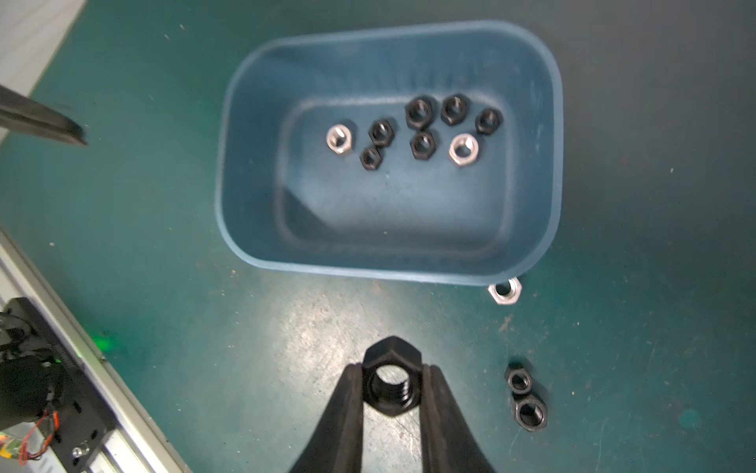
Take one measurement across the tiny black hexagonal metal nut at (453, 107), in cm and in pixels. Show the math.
Physical span ≈ 2.6 cm
Edges: (453, 95), (453, 125)
Span in pixels = 125 − 95 = 30 px
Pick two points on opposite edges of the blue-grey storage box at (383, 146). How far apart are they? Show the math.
Physical span ≈ 24.9 cm
Edges: (220, 136), (562, 158)
Span in pixels = √((562 − 220)² + (158 − 136)²) = 343 px
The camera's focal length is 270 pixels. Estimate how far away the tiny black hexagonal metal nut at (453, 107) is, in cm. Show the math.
Distance = focal length × physical span / span in pixels = 270 × 2.6 / 30 = 23.4 cm
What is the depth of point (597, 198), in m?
0.22
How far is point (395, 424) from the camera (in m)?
0.23
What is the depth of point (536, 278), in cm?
22.3
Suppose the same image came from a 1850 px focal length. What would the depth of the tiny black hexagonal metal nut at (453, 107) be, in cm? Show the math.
Distance = focal length × physical span / span in pixels = 1850 × 2.6 / 30 = 160.3 cm
